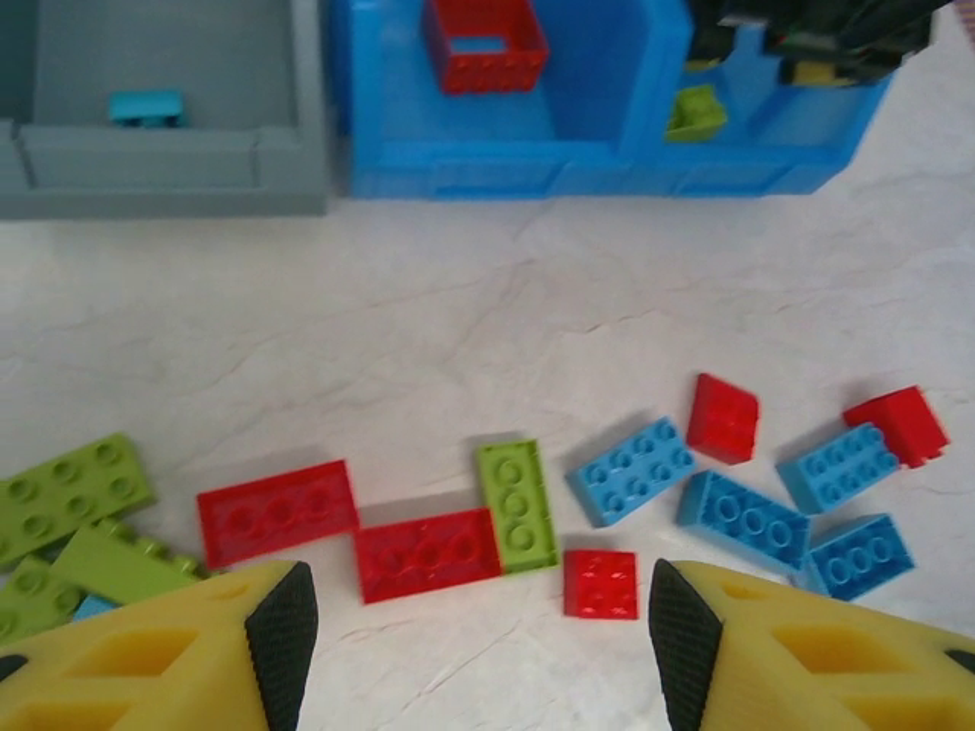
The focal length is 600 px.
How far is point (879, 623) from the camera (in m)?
0.07
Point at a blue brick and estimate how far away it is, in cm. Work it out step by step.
Pixel: (648, 463)
Opposite edges: (616, 446), (648, 498)
Apparent size = sqrt((648 - 616)^2 + (498 - 446)^2) = 61 px
Actual size: about 3.0 cm
Distance from the camera = focal length * actual size / apparent size = 600 * 3.0 / 61 = 29.5 cm
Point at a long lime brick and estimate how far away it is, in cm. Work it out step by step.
Pixel: (509, 468)
Opposite edges: (504, 443), (530, 570)
Apparent size = sqrt((530 - 504)^2 + (570 - 443)^2) = 130 px
Actual size: about 6.3 cm
Distance from the camera = focal length * actual size / apparent size = 600 * 6.3 / 130 = 29.1 cm
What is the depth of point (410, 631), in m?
0.27
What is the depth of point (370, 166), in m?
0.28
